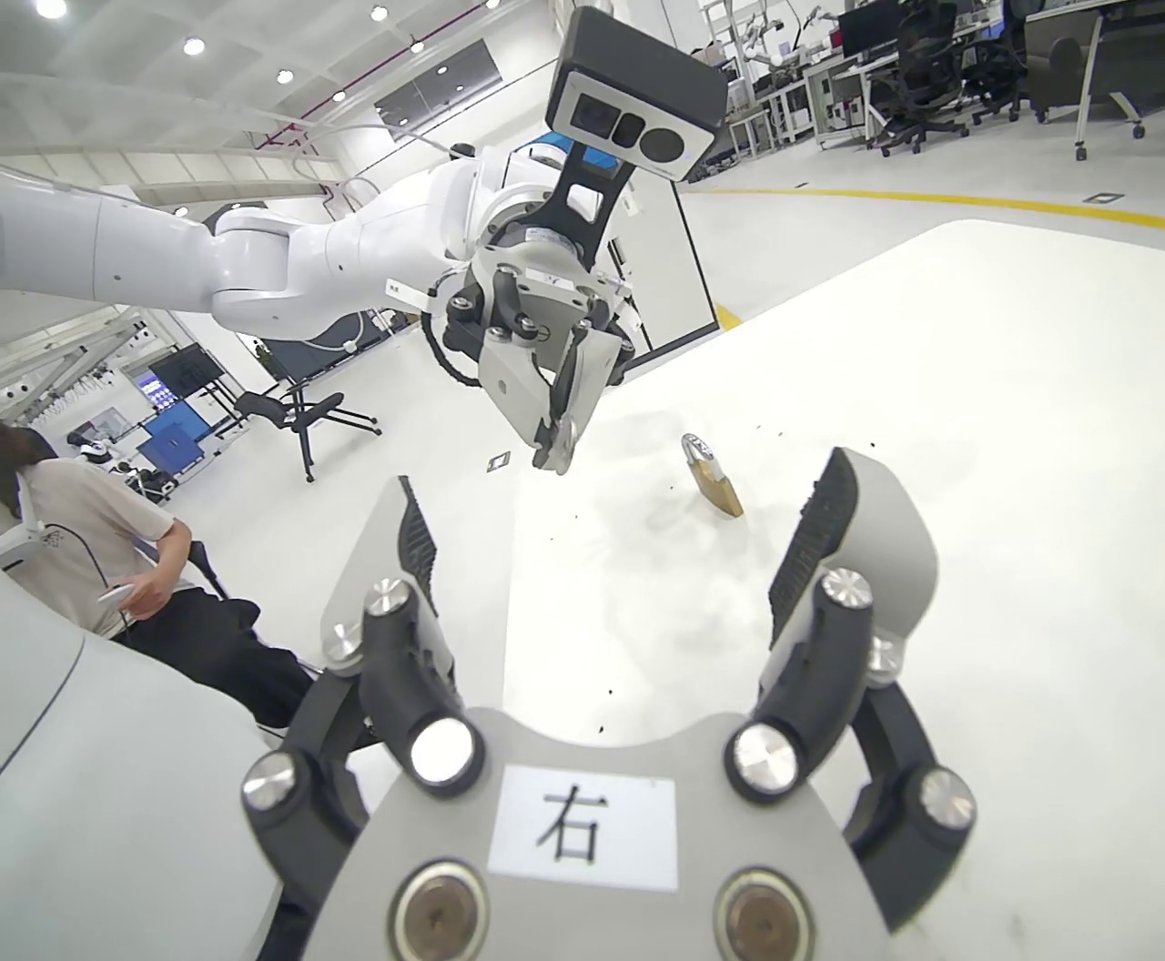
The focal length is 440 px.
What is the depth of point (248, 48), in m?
3.948
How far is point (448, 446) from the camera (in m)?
3.171
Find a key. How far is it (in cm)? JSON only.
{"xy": [562, 438], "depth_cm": 16.3}
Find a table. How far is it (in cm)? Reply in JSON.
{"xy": [999, 410], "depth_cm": 25.7}
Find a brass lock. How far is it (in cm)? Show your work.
Position in the image: (713, 480)
Edges: (683, 434), (734, 517)
Span in the image = √((734 − 683)² + (517 − 434)²) = 97 px
Real span ≈ 6.8 cm
Distance from the camera = focal length × real span / span in the image = 440 × 6.8 / 97 = 30.8 cm
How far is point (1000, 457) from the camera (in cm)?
23.4
